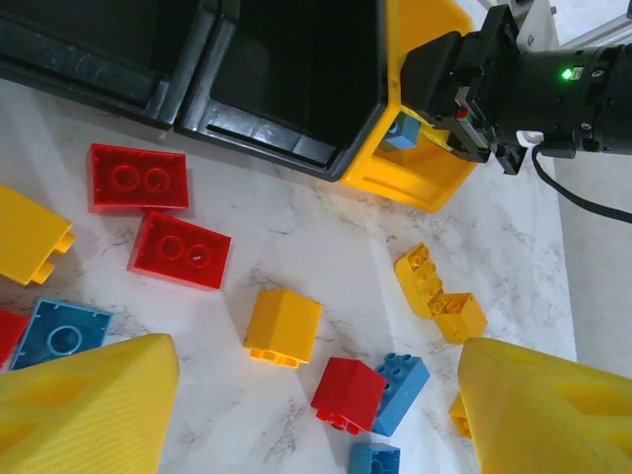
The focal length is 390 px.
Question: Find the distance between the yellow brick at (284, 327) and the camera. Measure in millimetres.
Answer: 234 mm

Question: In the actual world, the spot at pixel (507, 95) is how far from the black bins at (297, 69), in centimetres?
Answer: 16.0 cm

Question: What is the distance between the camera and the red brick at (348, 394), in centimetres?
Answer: 25.5 cm

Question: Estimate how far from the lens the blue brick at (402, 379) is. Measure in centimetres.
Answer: 29.3 cm

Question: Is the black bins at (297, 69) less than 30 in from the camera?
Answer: yes

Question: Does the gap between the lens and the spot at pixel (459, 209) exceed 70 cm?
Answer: no

